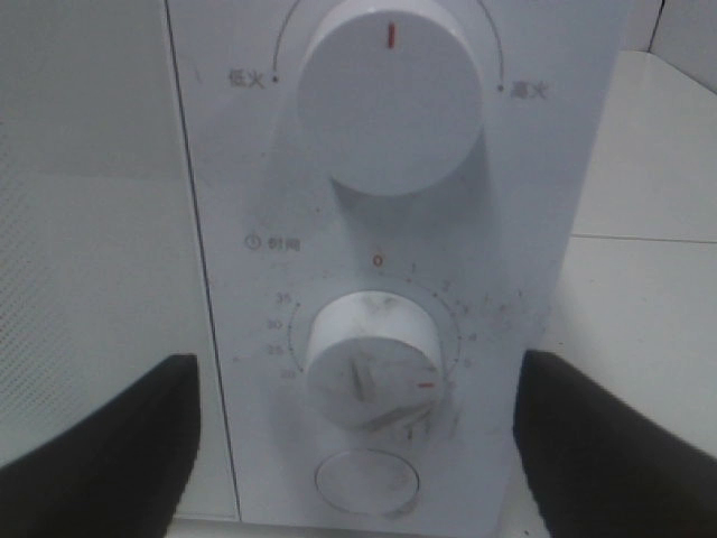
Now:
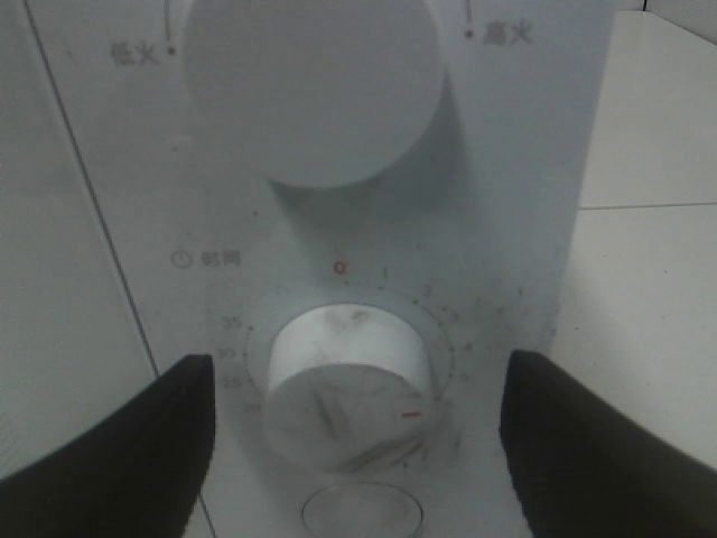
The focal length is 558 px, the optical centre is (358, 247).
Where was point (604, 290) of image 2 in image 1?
[590, 316]
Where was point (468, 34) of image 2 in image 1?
[500, 88]
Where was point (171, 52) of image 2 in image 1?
[275, 80]
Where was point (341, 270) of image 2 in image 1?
[378, 263]
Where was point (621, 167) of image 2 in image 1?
[615, 205]
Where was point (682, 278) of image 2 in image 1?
[662, 311]
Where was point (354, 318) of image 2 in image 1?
[385, 303]
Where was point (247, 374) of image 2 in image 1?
[288, 344]
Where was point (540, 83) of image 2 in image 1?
[552, 130]
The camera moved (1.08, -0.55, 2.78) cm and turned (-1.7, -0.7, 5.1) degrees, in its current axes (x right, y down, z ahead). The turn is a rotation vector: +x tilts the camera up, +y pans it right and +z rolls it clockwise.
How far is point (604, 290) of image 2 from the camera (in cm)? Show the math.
Match in image 1: (590, 316)
Lens distortion: small
Corrected for the turn = (590, 316) rotated by (1.7, 0.7, -5.1) degrees = (602, 278)
Disparity in y = 278 - 290 = -12 px
Pixels from centre = 278 - 247 = 31 px
Depth = (focal length * move down - pixels from centre * move ahead) / disparity = (558 * (-0.55) - 31 * 2.78) / (-12) = (-306.9 - 86.18) / (-12) = -393.08 / (-12) = 32.8 cm
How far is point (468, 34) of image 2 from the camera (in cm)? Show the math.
Match in image 1: (500, 88)
Lens distortion: small
Corrected for the turn = (500, 88) rotated by (1.7, 0.7, -5.1) degrees = (493, 57)
Disparity in x = 493 - 468 = 25 px
Pixels from centre = 493 - 358 = 135 px
Depth = (focal length * move right - pixels from centre * move ahead) / disparity = (558 * 1.08 - 135 * 2.78) / 25 = (602.64 - 375.3) / 25 = 227.34 / 25 = 9.1 cm
